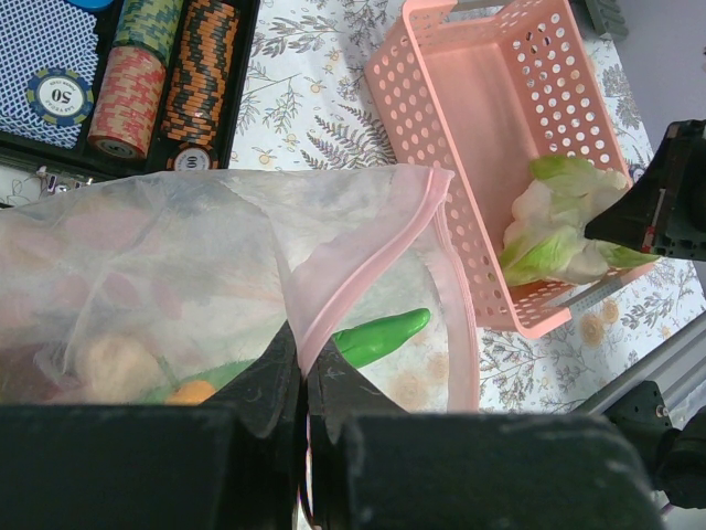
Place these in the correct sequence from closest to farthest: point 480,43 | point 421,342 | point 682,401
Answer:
point 421,342, point 480,43, point 682,401

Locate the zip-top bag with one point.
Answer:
(118,254)

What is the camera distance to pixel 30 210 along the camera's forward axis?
0.972ft

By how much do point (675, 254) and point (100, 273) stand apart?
426 millimetres

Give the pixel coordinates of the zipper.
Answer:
(378,261)

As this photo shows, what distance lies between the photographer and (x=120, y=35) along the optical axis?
12.40 inches

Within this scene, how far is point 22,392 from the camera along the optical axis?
277 millimetres

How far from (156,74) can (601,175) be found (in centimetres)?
41.5

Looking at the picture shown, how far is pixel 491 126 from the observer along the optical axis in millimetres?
528

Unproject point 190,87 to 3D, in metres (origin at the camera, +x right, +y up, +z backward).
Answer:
(-0.117, 0.127, -0.332)

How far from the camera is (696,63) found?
2.090 ft

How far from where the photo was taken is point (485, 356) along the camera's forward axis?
0.483 m

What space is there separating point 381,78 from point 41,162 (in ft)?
0.947

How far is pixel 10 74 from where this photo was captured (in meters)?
0.291

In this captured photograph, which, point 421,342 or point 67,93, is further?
point 421,342

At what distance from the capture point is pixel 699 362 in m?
0.651

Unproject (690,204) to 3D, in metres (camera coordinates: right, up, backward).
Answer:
(0.244, 0.044, -0.364)

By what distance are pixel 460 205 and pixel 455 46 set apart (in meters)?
0.204

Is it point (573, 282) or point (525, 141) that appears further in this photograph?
point (525, 141)
